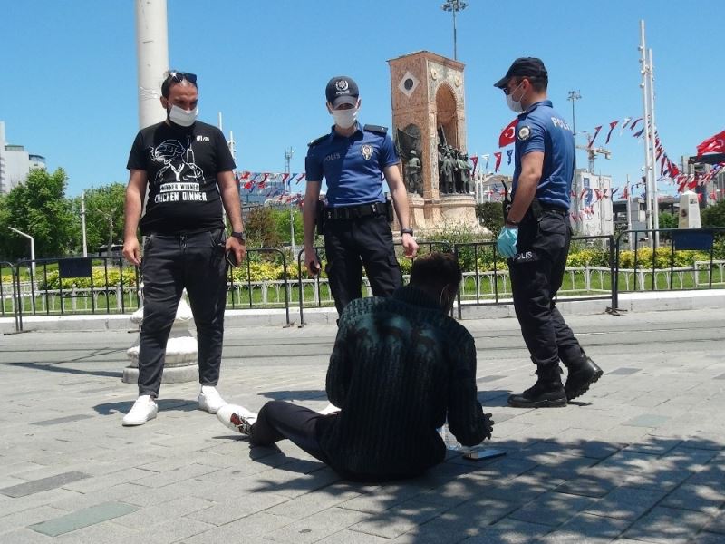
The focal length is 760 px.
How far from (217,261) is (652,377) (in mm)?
3243

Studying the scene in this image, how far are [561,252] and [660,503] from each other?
202cm

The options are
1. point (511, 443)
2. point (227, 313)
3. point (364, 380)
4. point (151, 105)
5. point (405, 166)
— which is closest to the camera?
point (364, 380)

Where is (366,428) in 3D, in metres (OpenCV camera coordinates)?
(0.02, 0.61, 2.94)

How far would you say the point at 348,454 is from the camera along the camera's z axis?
3016mm

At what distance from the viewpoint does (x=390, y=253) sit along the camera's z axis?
466cm

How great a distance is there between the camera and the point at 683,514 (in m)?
2.63

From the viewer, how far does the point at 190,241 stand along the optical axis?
15.1 ft

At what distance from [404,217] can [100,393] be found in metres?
2.81

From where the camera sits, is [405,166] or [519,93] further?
[405,166]

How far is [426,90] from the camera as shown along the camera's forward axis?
1126 inches

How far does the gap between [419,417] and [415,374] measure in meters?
0.18

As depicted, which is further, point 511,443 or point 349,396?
point 511,443

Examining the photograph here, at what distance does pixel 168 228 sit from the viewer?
181 inches

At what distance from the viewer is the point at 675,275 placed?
13617mm

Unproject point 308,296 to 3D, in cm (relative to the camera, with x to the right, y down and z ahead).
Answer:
(-99, 46, 1393)

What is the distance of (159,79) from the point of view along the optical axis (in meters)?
6.31

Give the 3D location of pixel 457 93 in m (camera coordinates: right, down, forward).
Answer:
(3.82, -7.18, 30.66)

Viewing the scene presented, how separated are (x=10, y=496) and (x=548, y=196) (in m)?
3.23

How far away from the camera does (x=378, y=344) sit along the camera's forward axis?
114 inches

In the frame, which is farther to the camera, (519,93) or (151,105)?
(151,105)

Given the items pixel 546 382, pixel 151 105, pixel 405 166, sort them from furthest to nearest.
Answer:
pixel 405 166
pixel 151 105
pixel 546 382

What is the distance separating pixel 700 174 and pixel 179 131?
40.7 metres
